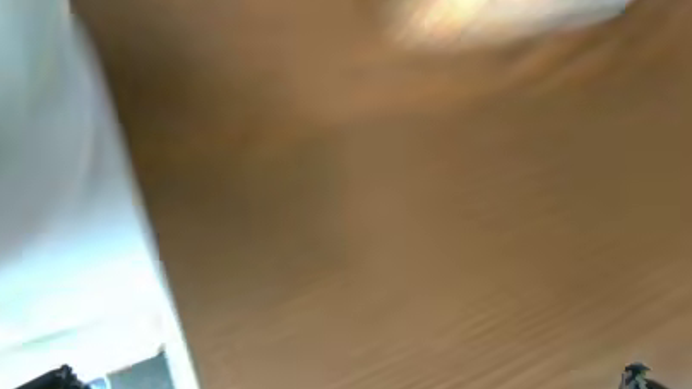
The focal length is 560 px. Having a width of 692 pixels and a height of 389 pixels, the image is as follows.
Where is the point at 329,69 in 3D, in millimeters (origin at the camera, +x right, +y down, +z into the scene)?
(-8, -59, 267)

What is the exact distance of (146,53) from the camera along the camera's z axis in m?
0.231

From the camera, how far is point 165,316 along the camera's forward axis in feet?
0.628

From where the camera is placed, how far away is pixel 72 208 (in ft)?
0.604

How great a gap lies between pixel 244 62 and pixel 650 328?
0.271m

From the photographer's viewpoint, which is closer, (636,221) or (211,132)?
(211,132)

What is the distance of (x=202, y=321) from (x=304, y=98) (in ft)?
0.355

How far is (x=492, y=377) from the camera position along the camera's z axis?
0.265 meters

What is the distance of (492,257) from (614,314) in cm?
8.9

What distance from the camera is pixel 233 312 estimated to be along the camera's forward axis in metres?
0.221

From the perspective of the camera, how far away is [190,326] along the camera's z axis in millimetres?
213

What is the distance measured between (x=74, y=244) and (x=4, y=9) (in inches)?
2.94

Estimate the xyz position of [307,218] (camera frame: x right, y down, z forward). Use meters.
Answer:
(-0.017, 0.011, 0.244)

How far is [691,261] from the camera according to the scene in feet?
1.145

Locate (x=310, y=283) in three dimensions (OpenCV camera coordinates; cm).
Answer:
(-1.5, 3.8, 23.8)

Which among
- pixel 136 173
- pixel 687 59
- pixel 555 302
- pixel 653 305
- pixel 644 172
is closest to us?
pixel 136 173

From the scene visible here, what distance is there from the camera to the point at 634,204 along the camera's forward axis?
1.109 feet

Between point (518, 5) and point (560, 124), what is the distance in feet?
0.272

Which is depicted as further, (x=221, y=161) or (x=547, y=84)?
(x=547, y=84)

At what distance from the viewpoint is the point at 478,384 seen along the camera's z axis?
0.856 feet

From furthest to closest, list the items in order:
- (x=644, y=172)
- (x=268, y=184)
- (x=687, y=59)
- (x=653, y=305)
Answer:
(x=687, y=59) → (x=644, y=172) → (x=653, y=305) → (x=268, y=184)

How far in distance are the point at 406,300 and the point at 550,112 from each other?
0.151 meters

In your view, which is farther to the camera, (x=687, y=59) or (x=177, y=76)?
(x=687, y=59)
